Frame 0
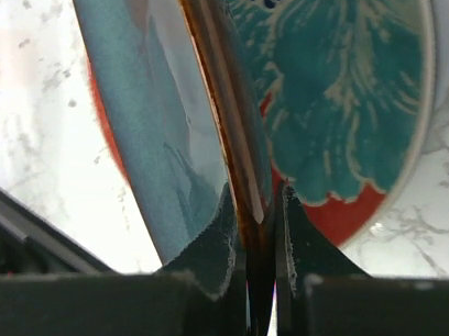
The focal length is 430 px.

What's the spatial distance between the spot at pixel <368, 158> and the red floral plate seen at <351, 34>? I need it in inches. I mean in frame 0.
2.0 inches
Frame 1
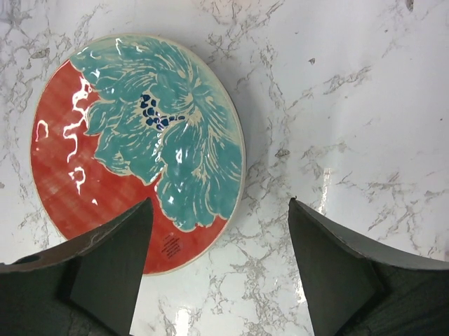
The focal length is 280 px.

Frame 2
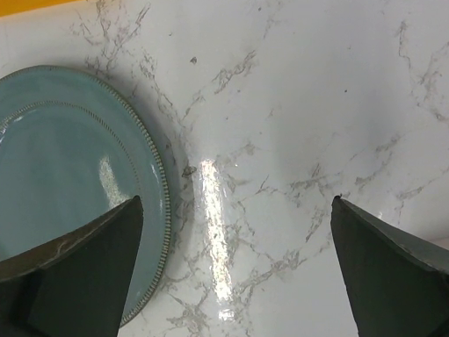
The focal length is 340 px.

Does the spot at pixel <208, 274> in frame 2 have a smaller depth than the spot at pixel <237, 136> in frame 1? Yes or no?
No
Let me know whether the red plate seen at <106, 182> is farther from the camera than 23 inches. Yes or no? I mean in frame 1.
No
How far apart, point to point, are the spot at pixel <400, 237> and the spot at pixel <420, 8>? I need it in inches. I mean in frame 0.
4.4 inches
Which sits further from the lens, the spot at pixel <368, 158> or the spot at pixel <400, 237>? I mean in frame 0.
The spot at pixel <400, 237>
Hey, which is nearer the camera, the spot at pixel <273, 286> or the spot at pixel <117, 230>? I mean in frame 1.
The spot at pixel <117, 230>
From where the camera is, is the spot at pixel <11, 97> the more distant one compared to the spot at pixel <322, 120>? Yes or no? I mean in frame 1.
Yes
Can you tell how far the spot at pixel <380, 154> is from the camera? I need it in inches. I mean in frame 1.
8.9 inches
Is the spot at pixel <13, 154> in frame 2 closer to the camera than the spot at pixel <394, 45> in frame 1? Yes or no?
No
